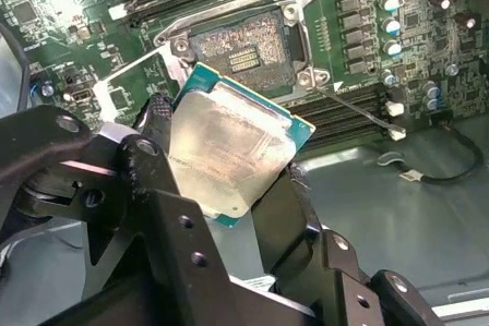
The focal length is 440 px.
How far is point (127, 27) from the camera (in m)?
0.266
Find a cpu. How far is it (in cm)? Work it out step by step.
Pixel: (228, 153)
Opposite edges: (171, 119), (276, 179)
Apparent size = √((276 - 171)² + (179 - 119)²) = 121 px
Real size ≈ 4.2 cm
Distance = focal length × real size / apparent size = 440 × 4.2 / 121 = 15.3 cm
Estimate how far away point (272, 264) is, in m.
0.130
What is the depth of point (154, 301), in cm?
7.4
